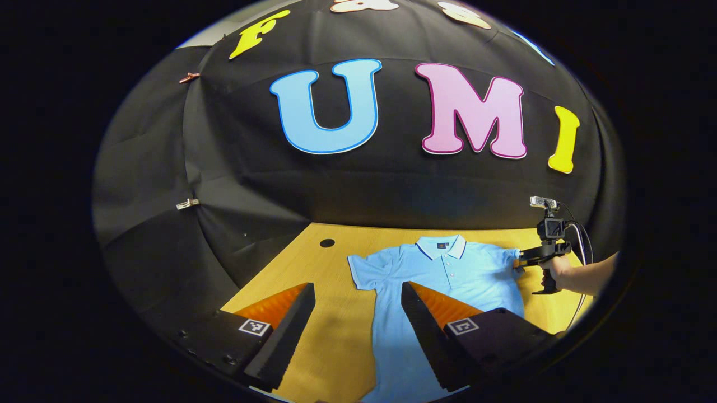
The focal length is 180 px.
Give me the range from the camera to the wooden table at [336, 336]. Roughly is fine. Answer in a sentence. Seen from the camera, the wooden table at [336, 336] lies at a depth of 271 mm.
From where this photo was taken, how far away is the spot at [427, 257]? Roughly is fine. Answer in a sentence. Along the camera's viewing axis, the spot at [427, 257] is 493 mm out.
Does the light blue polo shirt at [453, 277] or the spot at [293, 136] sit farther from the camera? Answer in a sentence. In terms of distance to the camera, between the light blue polo shirt at [453, 277] and the spot at [293, 136] the larger belongs to the spot at [293, 136].
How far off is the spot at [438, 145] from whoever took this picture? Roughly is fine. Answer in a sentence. Seen from the camera, the spot at [438, 145] lies at a depth of 412 mm.
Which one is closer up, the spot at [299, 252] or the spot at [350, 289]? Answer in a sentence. Measured from the camera, the closer of the spot at [299, 252] and the spot at [350, 289] is the spot at [350, 289].
